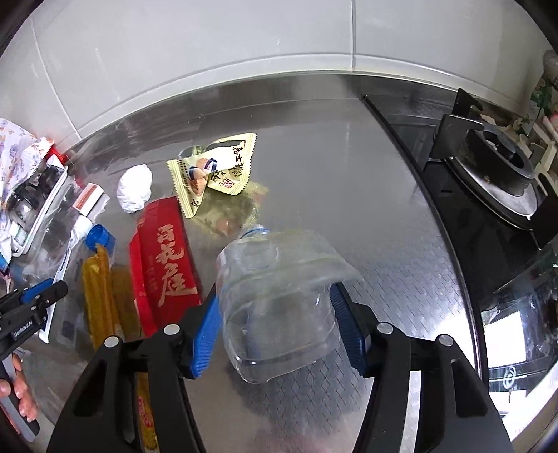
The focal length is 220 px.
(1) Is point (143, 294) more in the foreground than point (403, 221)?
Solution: yep
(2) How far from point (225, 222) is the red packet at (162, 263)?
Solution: 6.7 centimetres
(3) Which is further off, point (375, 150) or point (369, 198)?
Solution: point (375, 150)
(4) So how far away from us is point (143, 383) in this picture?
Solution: 10.4 centimetres
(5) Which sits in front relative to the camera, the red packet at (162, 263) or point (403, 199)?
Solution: the red packet at (162, 263)
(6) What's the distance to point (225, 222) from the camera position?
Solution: 19.4 centimetres
